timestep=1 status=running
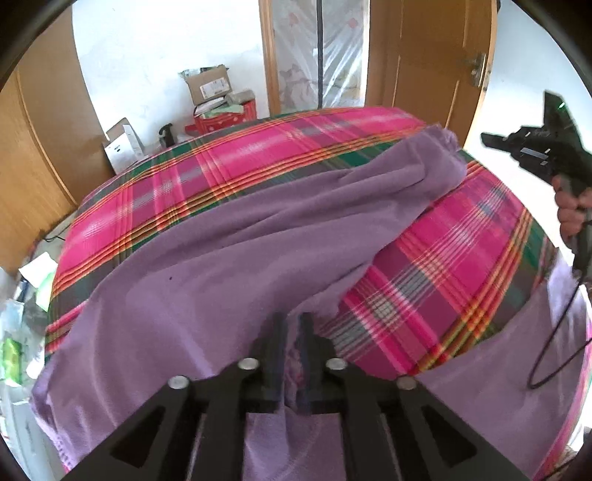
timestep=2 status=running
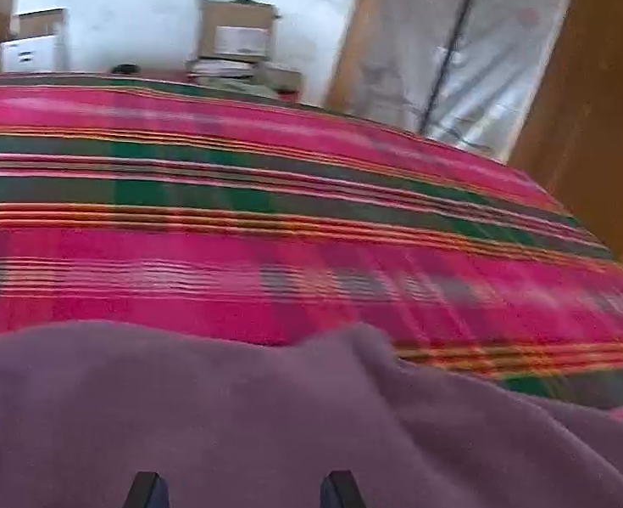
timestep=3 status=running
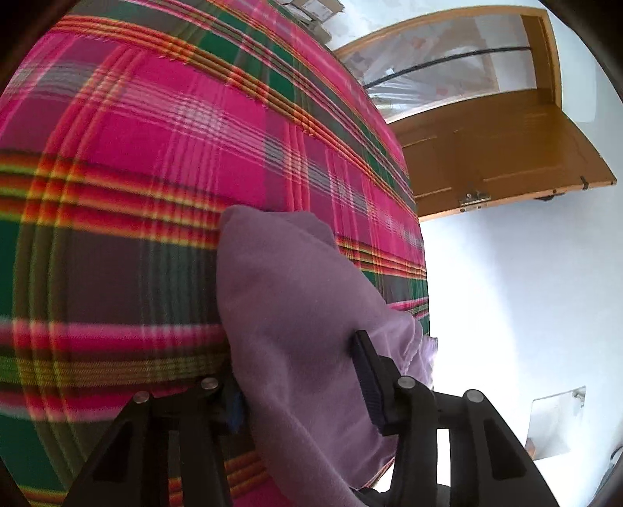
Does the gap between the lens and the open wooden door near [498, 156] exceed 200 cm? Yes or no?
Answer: No.
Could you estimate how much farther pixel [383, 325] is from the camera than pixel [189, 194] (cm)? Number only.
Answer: 4.0
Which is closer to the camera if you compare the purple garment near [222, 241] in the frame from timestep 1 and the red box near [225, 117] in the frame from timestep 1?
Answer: purple garment
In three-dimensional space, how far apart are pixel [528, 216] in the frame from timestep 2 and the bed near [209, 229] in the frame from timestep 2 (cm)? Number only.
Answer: 40.1
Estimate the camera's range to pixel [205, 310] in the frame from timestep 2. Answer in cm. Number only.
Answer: 25.0
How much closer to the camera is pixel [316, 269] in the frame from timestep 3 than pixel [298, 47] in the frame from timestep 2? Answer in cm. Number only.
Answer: 130.4
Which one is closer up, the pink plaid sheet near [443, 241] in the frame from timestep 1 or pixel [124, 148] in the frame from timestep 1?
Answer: pink plaid sheet near [443, 241] in the frame from timestep 1
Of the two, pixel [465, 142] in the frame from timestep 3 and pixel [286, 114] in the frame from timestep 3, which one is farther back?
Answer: pixel [465, 142] in the frame from timestep 3
